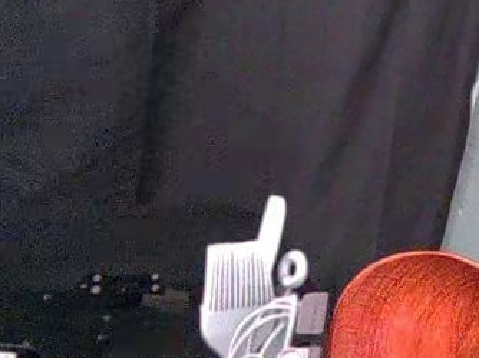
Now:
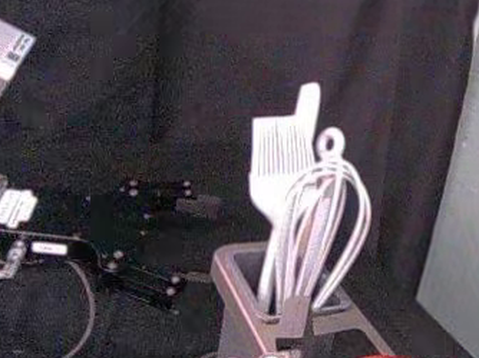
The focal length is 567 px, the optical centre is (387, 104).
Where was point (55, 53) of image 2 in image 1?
[44, 115]
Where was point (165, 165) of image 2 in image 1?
[149, 230]
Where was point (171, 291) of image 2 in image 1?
out of view
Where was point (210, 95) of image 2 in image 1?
[200, 157]
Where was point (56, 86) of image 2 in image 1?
[42, 147]
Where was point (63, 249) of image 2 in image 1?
[12, 357]
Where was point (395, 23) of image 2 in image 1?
[391, 87]
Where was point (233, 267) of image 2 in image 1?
out of view
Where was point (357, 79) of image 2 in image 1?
[352, 143]
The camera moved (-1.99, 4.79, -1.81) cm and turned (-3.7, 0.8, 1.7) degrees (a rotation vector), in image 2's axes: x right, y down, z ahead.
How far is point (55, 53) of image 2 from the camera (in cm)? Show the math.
In image 1: (44, 115)
Lens distortion: small
With the camera's turn undone = (44, 115) rotated by (3.7, -0.8, -1.7) degrees = (33, 89)
Shift in y = 89 - 53 = 36 px
Pixels from centre = 89 - 104 = -15 px
Depth = (focal length * move down - pixels from centre * move ahead) / shift = (567 * 4.79 - (-15) * (-1.81)) / 36 = (2715.93 - 27.15) / 36 = 2688.78 / 36 = 74.7 cm
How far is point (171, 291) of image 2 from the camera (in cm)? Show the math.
In image 1: out of view, so can't triangulate
Depth by eye ≈ 38.8 cm
